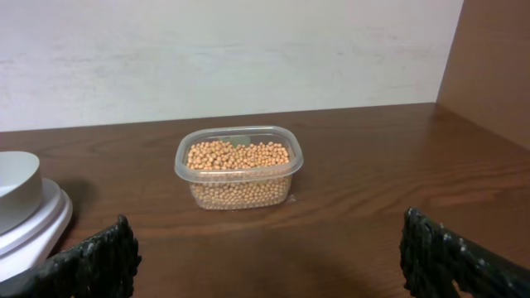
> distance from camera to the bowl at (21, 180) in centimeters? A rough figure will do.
27
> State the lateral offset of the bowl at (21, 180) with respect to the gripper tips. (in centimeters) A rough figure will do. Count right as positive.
-25
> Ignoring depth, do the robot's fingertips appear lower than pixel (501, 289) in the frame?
no
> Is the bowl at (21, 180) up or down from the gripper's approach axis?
down
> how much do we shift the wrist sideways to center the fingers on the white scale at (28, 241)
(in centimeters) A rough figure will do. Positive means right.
-25
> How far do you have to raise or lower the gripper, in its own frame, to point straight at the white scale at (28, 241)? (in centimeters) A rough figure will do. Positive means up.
-13
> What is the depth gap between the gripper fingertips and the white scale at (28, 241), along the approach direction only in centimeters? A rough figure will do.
14
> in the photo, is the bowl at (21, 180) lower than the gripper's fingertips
no
